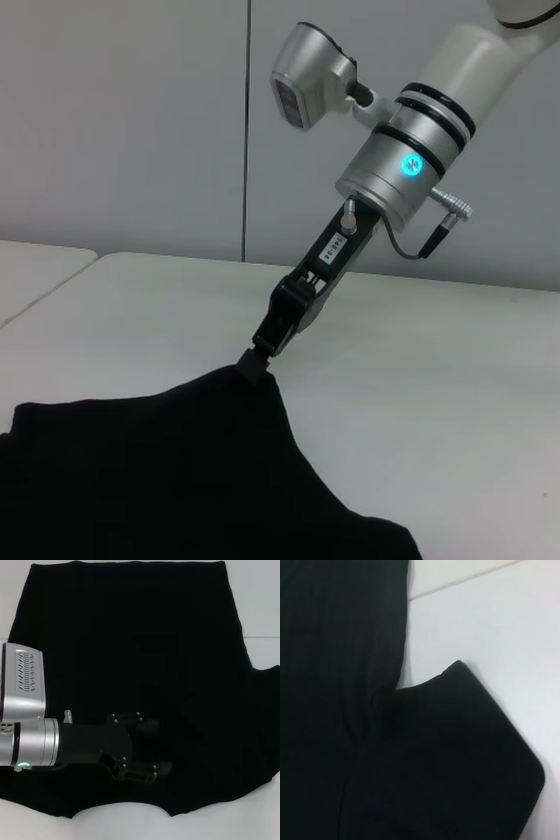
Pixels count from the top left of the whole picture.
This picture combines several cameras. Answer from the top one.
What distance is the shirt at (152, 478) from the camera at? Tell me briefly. About 39.3 centimeters from the camera.
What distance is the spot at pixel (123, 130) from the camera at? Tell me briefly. About 76.6 centimeters from the camera.
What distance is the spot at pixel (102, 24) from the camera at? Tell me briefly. About 73.0 centimeters from the camera.
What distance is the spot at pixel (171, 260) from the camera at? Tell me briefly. About 78.0 centimeters from the camera.
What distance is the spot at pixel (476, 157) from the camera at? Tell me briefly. About 70.9 centimeters from the camera.
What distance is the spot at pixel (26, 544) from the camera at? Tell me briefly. About 34.6 centimeters from the camera.
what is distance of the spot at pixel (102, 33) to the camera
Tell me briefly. 73.3 centimeters.
